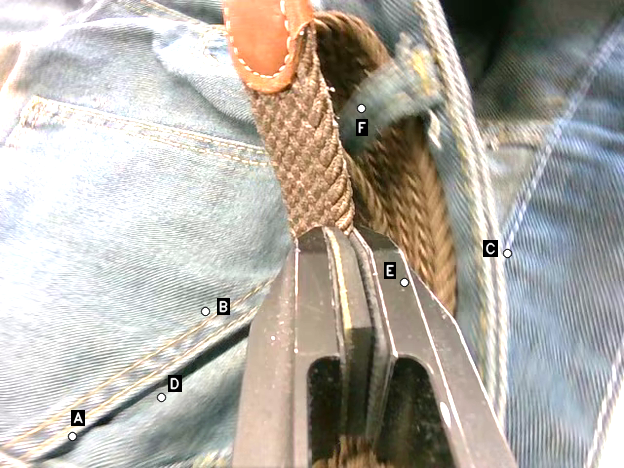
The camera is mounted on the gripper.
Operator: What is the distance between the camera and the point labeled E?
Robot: 7cm
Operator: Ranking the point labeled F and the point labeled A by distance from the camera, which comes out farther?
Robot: the point labeled A
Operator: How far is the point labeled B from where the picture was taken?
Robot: 14cm
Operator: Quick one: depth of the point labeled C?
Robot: 12cm
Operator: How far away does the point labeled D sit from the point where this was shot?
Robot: 13cm
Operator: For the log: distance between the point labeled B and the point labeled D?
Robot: 3cm
